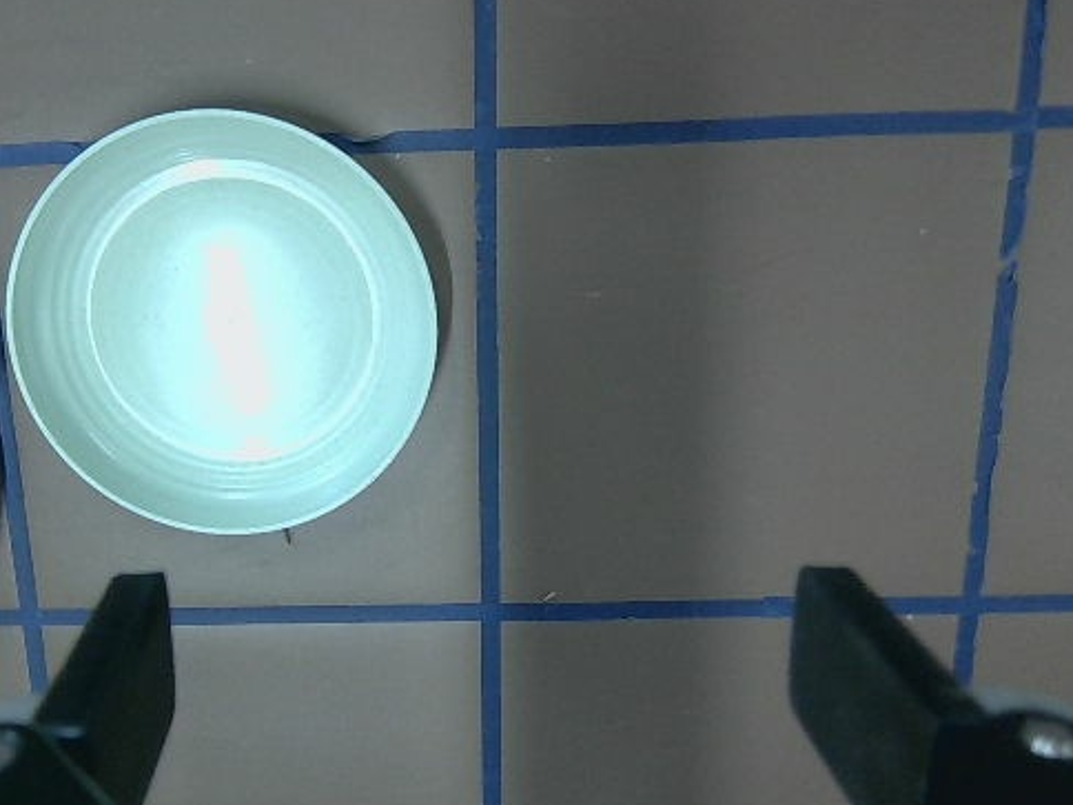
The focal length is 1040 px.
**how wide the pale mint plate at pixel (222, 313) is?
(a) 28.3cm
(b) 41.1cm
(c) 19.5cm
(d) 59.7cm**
c

